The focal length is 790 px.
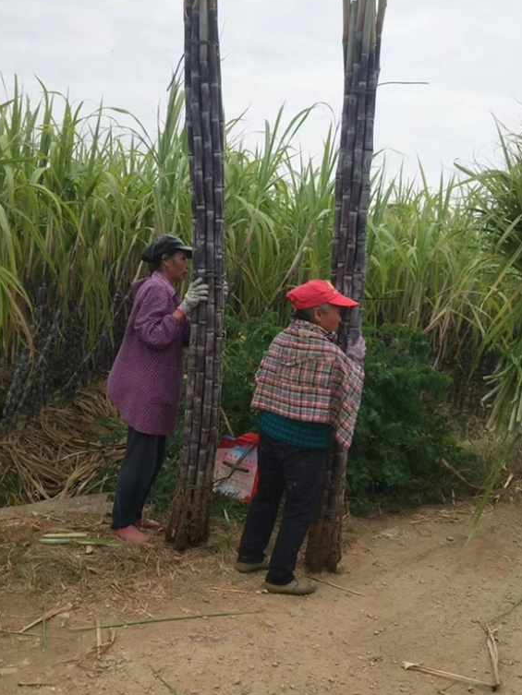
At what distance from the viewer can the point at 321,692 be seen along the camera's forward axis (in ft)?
8.48

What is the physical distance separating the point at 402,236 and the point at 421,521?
89.8 inches

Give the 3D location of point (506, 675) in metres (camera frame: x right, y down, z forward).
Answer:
(0.89, 1.19, 2.79)

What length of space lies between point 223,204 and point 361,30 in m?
0.89

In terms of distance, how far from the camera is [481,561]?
379 cm

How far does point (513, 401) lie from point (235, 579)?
1.66 meters

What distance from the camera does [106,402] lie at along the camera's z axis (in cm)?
514

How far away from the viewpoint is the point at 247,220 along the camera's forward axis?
4741 mm

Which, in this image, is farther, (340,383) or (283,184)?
(283,184)

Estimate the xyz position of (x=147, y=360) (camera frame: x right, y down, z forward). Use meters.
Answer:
(-0.51, 0.06, 3.56)

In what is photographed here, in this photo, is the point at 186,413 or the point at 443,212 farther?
the point at 443,212

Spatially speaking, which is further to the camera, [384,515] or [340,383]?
[384,515]

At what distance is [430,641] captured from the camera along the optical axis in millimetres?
2993

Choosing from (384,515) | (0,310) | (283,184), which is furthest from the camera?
(283,184)

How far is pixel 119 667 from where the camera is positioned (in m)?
2.63

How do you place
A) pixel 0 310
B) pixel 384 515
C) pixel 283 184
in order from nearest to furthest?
pixel 0 310 → pixel 384 515 → pixel 283 184

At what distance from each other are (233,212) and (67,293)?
1096 millimetres

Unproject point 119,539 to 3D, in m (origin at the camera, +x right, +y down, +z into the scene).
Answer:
(-0.67, 0.90, 3.65)

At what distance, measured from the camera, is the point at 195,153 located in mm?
3347

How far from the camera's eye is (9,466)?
14.7 feet

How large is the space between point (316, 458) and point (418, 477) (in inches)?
55.8

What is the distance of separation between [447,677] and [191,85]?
8.24 ft

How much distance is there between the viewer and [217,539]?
148 inches
